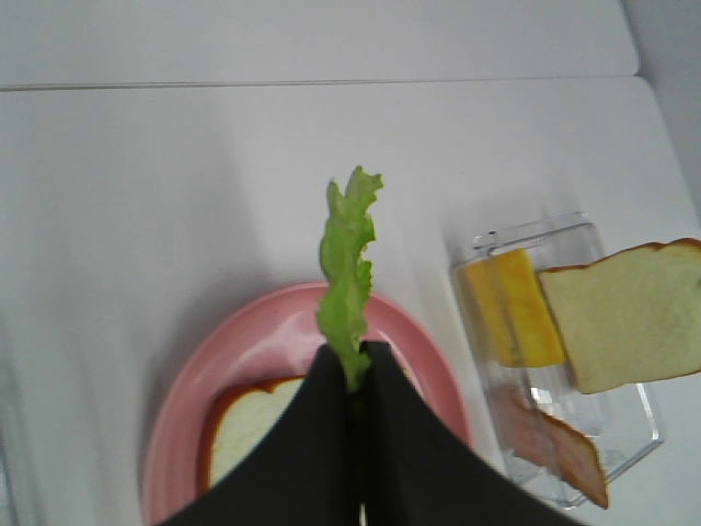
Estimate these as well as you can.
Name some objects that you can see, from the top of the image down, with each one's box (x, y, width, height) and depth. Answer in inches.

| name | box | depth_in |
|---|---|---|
| clear plastic container | [451, 213, 213, 295] | 19.3 |
| bread slice | [539, 239, 162, 154] | 16.7 |
| yellow cheese slice | [463, 249, 102, 118] | 14.9 |
| pink plate | [142, 283, 327, 242] | 13.4 |
| bread slice | [197, 377, 106, 116] | 11.7 |
| pink ham slice | [491, 387, 118, 121] | 14.8 |

